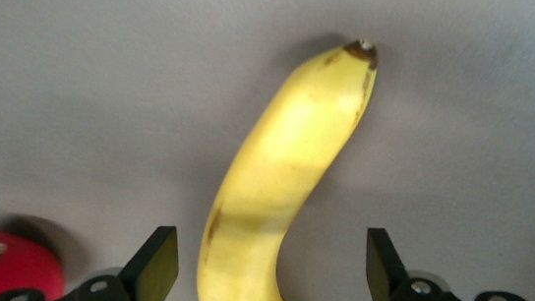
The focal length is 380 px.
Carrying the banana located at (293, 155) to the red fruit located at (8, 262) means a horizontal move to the left in the frame.
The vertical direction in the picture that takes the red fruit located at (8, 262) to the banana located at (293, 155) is up.
